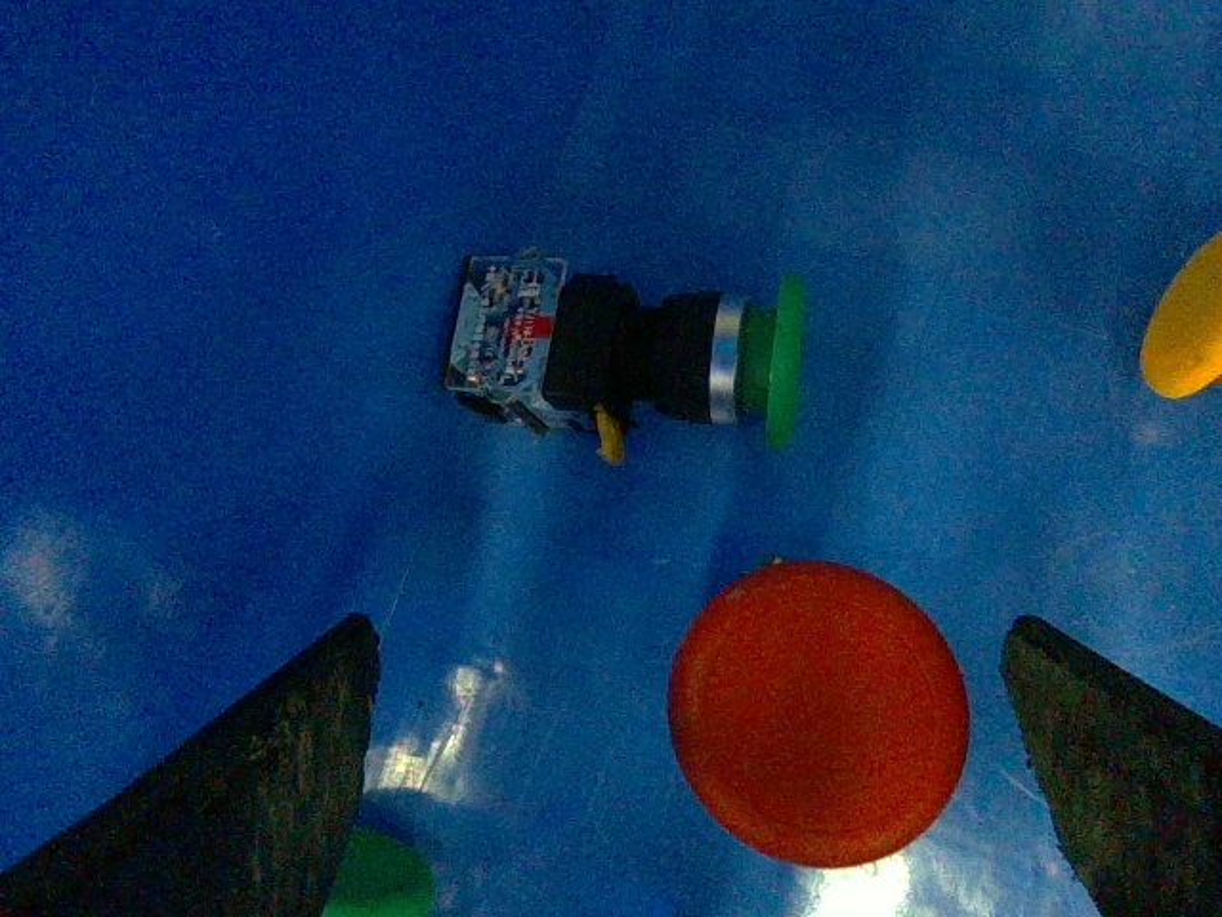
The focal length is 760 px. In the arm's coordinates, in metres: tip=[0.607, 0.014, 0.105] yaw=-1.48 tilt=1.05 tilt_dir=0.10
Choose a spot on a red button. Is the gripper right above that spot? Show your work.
Red button: at (820, 713)
Going straight down, the gripper lands at: (688, 606)
Offset right in the picture ≈ 0.016 m
Offset up in the picture ≈ -0.014 m
Picture right, in the arm's axes = (cos(yaw), sin(yaw)) = (cos(-1.48), sin(-1.48)) = (0.091, -0.996)
Picture up, in the arm's axes = (-sin(yaw), cos(yaw)) = (0.996, 0.091)
Move = offset right × picture right + offset up × picture up = 0.016 × (0.091, -0.996) + (-0.014) × (0.996, 0.091) = (-0.012, -0.017) m
New position = tip + move = (0.607, 0.014) + (-0.012, -0.017) = (0.595, -0.003) m
Distance to move = √((-0.012)² + (-0.017)²) = 0.021 m
Lined up (within 0.02 m)? 0.021 ≥ 0.02, so no
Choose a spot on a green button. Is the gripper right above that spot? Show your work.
Green button: at (631, 356)
Going straight down, the gripper lands at: (688, 606)
Offset right in the picture ≈ -0.006 m
Offset up in the picture ≈ 0.073 m
Picture right, in the arm's axes = (cos(yaw), sin(yaw)) = (cos(-1.48), sin(-1.48)) = (0.091, -0.996)
Picture up, in the arm's axes = (-sin(yaw), cos(yaw)) = (0.996, 0.091)
Move = offset right × picture right + offset up × picture up = -0.006 × (0.091, -0.996) + 0.073 × (0.996, 0.091) = (0.072, 0.013) m
New position = tip + move = (0.607, 0.014) + (0.072, 0.013) = (0.679, 0.027) m
Distance to move = √(0.072² + 0.013²) = 0.073 m
Lined up (within 0.02 m)? 0.073 ≥ 0.02, so no
